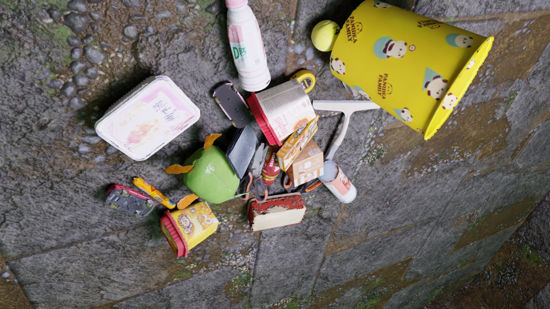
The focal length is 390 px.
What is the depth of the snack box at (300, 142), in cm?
100.8
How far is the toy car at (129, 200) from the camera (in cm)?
92.7
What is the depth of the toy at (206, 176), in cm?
95.9
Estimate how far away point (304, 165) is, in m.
1.052
